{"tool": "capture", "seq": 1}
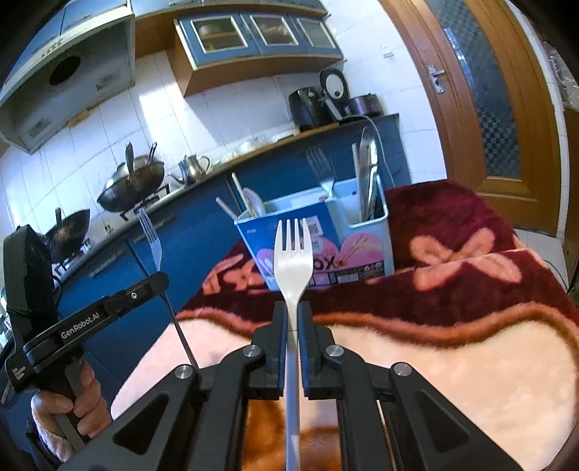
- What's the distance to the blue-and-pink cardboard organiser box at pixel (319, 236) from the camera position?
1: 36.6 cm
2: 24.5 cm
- 2
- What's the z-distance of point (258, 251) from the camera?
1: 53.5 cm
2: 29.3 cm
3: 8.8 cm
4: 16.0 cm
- 2
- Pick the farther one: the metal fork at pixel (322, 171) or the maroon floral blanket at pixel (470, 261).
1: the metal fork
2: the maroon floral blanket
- 1
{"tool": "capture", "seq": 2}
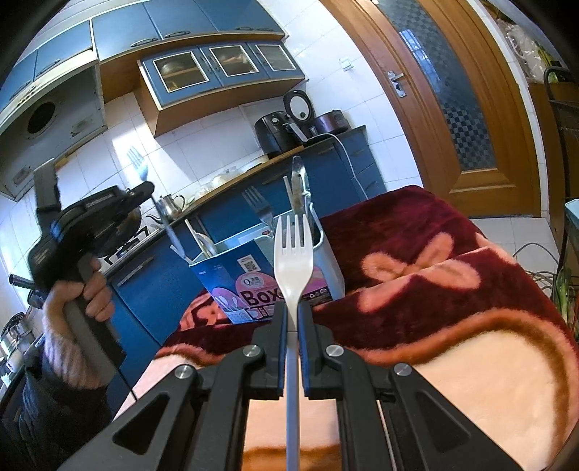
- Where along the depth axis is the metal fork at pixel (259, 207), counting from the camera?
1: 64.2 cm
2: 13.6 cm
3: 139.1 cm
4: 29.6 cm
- 4
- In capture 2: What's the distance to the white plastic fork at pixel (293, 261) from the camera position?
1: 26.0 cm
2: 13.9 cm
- 2
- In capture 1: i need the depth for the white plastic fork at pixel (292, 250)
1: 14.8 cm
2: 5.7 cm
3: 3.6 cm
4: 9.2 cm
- 1
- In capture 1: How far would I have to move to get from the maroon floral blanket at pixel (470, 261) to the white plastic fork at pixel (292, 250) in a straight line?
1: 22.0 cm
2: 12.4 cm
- 1
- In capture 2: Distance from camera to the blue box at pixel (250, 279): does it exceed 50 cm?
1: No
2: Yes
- 1
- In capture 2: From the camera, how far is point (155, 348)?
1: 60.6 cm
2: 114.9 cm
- 1
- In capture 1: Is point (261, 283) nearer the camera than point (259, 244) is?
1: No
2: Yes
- 1
